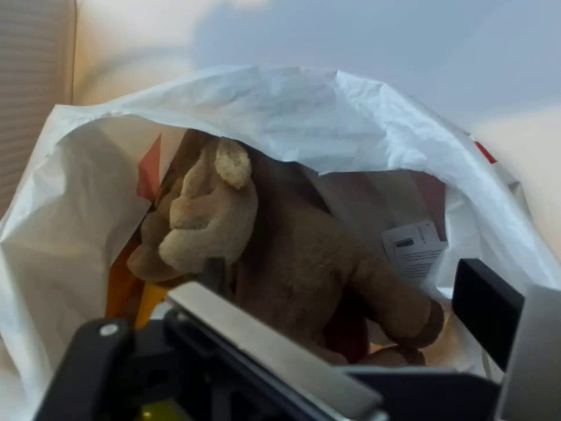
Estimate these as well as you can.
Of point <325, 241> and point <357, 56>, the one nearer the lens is point <325, 241>.
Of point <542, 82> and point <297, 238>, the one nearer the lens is point <297, 238>.
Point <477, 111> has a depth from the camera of 253 millimeters.
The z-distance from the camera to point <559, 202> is 259 millimeters.
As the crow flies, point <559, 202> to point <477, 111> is 73 millimeters.
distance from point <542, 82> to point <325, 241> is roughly 158 millimeters
